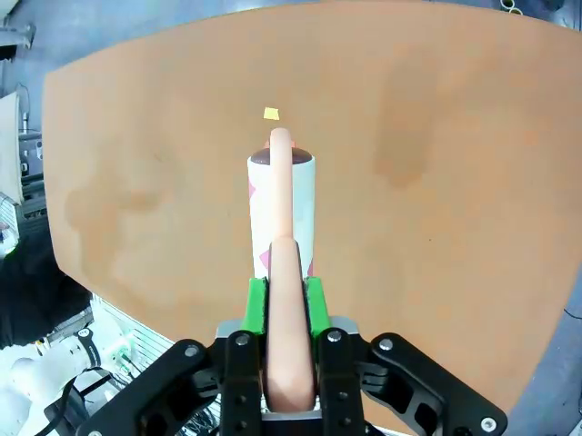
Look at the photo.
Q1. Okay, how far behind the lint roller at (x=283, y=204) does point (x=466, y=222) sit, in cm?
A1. 14.5 cm

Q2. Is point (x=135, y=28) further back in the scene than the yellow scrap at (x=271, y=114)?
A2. Yes

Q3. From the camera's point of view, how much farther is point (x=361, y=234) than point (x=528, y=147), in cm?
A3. 11.4 cm

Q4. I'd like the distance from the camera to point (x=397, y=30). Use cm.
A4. 30.3 cm

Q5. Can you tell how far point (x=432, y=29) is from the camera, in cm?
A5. 28.5 cm

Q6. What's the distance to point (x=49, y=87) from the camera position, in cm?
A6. 69.0 cm

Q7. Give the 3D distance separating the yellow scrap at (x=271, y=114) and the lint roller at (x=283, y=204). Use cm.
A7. 26.3 cm

